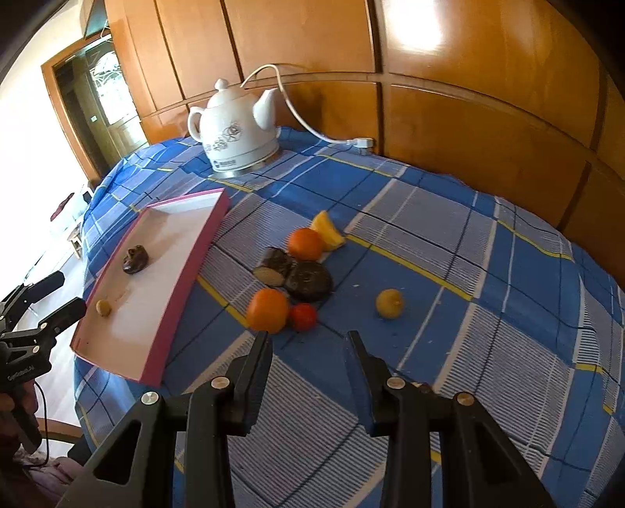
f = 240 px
Scanning this photo from bottom to top, which do you reach first, the white ceramic kettle or the small red fruit seen at [302, 314]?
Answer: the small red fruit
If this photo were mirrored by mistake, on which side of the small pale yellow fruit seen at [389, 302] would the white ceramic kettle appear, left or right?
Answer: right
If we cropped this photo down to only its right half, would the part of the pink-rimmed white tray seen at [129, 342] still be in it?
Answer: no
Should the camera pan left to bring the pink-rimmed white tray seen at [129, 342] to the centre of the shot?
Answer: yes
